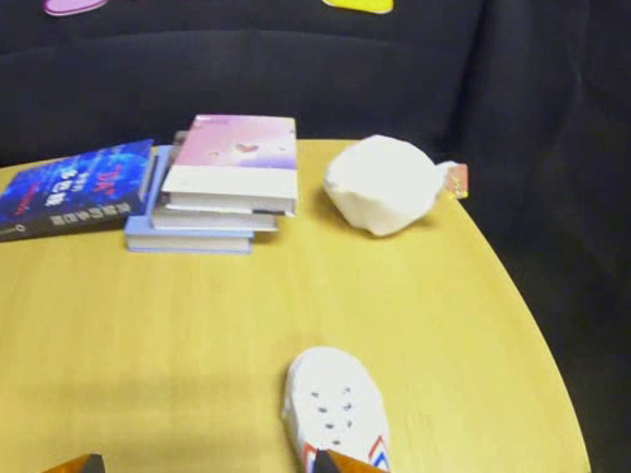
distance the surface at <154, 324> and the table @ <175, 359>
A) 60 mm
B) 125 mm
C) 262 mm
A
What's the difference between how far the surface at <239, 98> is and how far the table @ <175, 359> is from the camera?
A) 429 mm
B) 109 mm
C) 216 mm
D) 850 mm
A
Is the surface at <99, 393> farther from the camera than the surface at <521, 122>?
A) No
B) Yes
A
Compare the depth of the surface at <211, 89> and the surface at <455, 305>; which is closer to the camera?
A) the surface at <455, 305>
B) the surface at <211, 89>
A
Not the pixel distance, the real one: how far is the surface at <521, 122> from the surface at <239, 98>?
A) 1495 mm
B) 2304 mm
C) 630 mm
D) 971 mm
C
